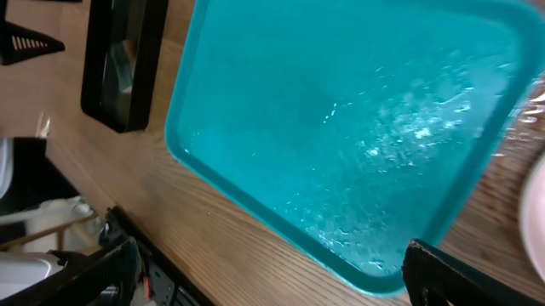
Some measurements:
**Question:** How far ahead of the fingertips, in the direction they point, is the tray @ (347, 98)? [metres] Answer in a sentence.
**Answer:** Looking down the gripper's axis, the fingertips are behind the tray @ (347, 98) by 0.23 metres.

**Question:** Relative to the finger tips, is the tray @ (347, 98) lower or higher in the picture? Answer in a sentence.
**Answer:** The tray @ (347, 98) is higher in the picture.

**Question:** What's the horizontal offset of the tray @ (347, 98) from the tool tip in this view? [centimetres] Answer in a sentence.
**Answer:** Seen from the wrist camera, the tray @ (347, 98) is offset from the fingertips by 8 centimetres right.

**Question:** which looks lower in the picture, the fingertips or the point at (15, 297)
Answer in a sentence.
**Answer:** The point at (15, 297) is lower in the picture.

